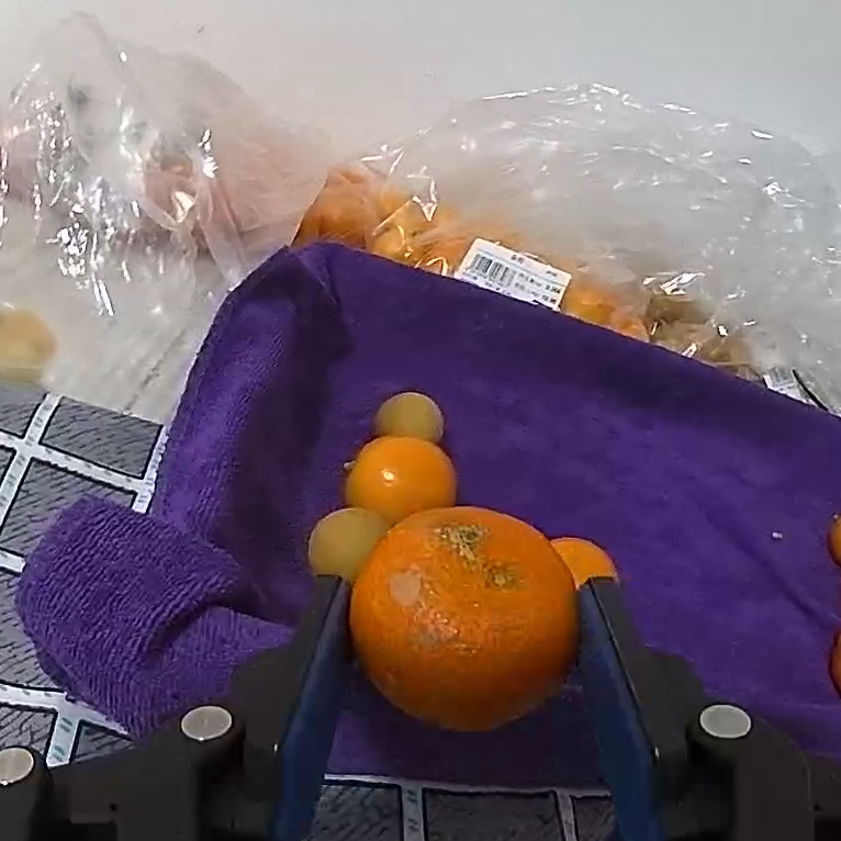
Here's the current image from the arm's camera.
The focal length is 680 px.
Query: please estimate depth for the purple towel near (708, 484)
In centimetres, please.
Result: 30.1 centimetres
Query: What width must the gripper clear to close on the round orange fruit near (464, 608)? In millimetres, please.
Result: 38 millimetres
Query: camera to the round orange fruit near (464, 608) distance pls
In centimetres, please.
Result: 10.3 centimetres
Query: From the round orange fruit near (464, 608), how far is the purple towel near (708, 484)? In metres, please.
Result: 0.229 metres
